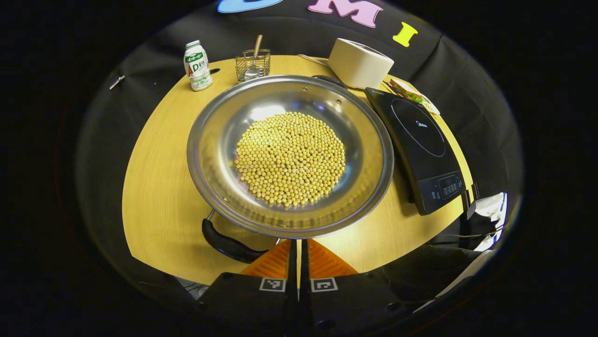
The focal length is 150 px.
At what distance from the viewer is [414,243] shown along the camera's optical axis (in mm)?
204

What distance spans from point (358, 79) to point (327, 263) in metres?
0.467

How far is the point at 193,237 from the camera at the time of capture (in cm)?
15.9

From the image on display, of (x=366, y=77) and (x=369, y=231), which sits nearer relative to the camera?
(x=369, y=231)

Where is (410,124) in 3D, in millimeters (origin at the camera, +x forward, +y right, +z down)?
(266, 251, -123)

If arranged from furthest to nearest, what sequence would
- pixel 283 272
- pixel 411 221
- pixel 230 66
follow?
pixel 230 66 > pixel 411 221 > pixel 283 272

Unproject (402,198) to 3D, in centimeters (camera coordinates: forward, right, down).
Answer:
(24.2, 19.3, 5.9)

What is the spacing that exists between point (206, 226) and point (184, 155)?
18.0cm

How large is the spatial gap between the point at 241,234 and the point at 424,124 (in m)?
0.482

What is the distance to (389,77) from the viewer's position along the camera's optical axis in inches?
20.00

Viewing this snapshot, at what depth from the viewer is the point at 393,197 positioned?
0.788ft

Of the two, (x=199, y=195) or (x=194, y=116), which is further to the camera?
(x=194, y=116)

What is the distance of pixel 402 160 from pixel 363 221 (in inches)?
5.73

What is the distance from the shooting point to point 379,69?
285mm

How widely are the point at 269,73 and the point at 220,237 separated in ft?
1.607

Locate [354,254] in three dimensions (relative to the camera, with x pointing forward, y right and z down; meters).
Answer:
(0.188, 0.080, 0.144)

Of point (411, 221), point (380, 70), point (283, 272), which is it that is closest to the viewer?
point (283, 272)

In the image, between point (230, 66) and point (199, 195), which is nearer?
point (199, 195)

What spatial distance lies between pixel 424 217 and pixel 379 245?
146 millimetres

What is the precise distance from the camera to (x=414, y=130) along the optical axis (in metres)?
0.260

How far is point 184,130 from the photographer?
0.230 meters

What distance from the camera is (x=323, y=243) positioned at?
0.193m

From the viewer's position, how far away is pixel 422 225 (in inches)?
8.76
